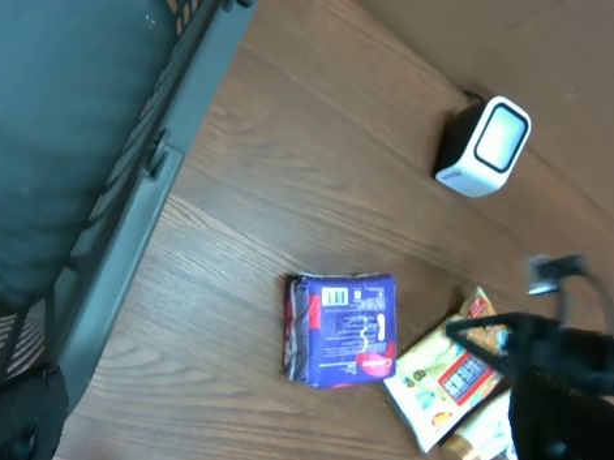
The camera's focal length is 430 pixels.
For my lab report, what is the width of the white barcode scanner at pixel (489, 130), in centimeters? About 11.1 centimeters.
